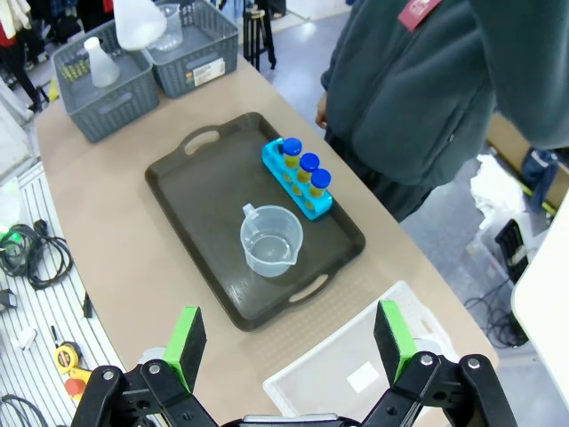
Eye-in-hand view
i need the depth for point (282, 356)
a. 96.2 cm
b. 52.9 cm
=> b. 52.9 cm
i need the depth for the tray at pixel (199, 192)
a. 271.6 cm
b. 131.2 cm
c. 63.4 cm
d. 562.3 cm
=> c. 63.4 cm
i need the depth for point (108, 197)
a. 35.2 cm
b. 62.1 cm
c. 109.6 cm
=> b. 62.1 cm
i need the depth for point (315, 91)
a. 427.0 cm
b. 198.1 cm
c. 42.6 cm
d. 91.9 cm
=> b. 198.1 cm
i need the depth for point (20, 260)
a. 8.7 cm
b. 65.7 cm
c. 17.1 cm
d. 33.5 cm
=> b. 65.7 cm
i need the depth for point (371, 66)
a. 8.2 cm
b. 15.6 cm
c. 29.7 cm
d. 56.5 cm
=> d. 56.5 cm
